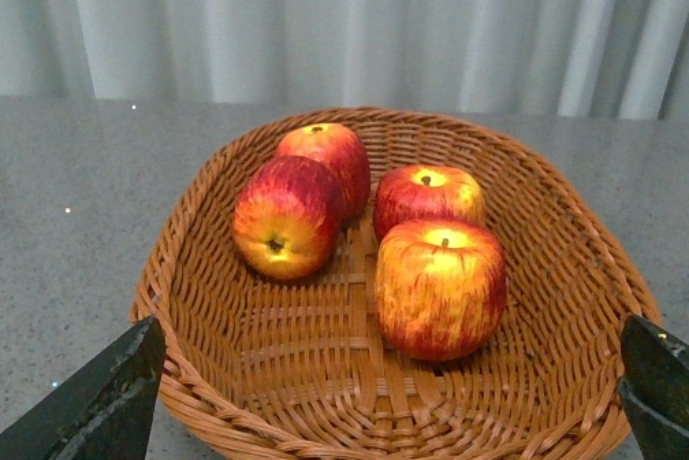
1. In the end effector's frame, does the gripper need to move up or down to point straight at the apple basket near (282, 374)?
down
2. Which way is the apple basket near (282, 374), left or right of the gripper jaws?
left
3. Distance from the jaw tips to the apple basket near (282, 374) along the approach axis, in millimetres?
120 millimetres
